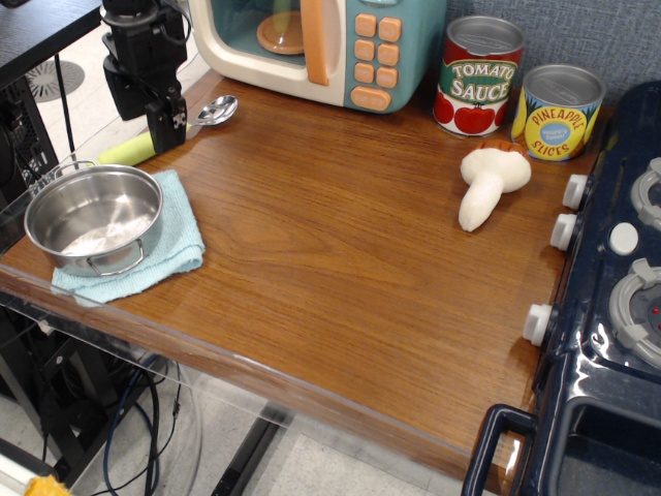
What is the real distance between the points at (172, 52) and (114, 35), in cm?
4.3
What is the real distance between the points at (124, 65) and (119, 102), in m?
0.055
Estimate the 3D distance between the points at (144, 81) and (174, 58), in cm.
3.1
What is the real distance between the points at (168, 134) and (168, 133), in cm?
0.1
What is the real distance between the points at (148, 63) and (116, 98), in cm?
6.7
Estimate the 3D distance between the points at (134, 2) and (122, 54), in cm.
4.9
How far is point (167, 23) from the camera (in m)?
0.461
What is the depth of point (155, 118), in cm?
47.5
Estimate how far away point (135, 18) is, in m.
0.442
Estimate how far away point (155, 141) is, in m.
0.499
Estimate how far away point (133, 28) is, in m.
0.439
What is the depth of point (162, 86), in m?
0.468
